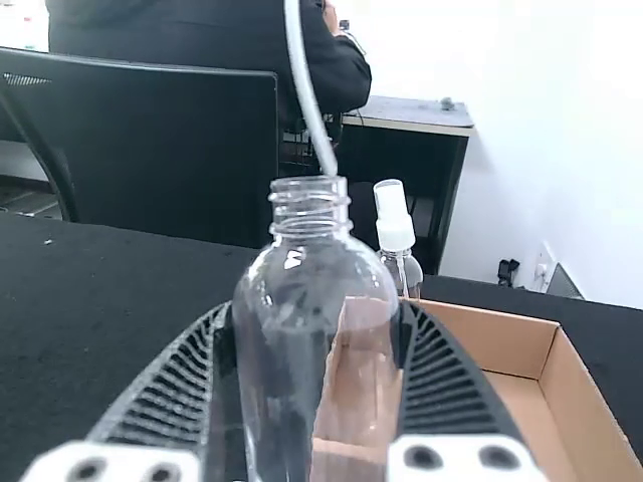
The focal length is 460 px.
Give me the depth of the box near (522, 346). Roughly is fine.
Roughly 34 centimetres
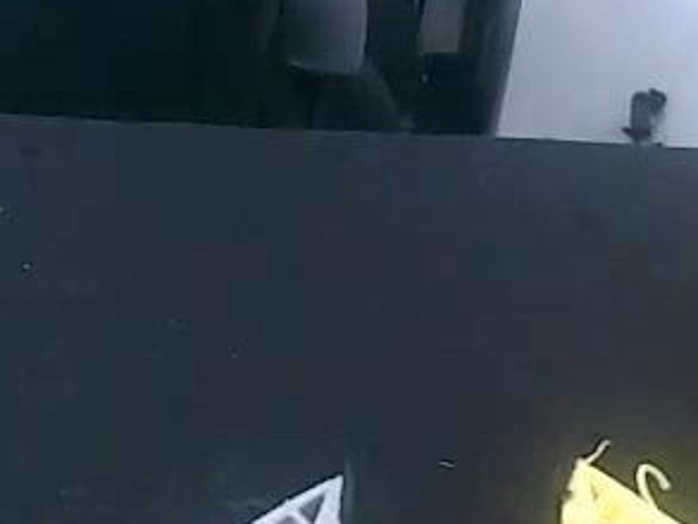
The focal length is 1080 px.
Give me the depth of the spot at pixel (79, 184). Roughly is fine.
Roughly 38 centimetres
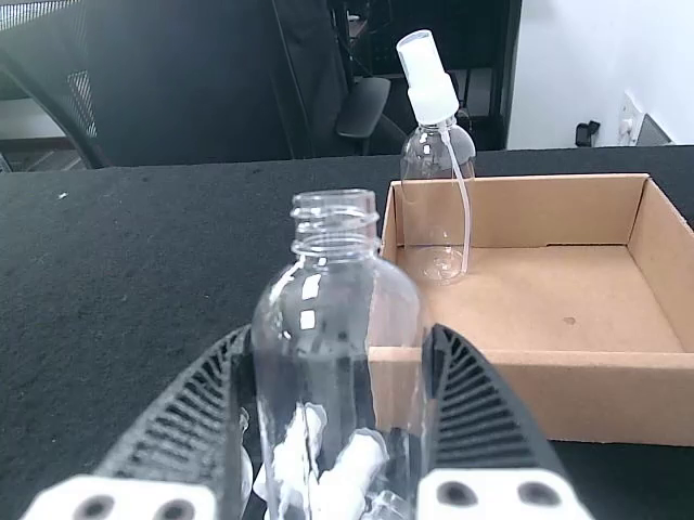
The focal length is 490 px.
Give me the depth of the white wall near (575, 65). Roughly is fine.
Roughly 153 centimetres
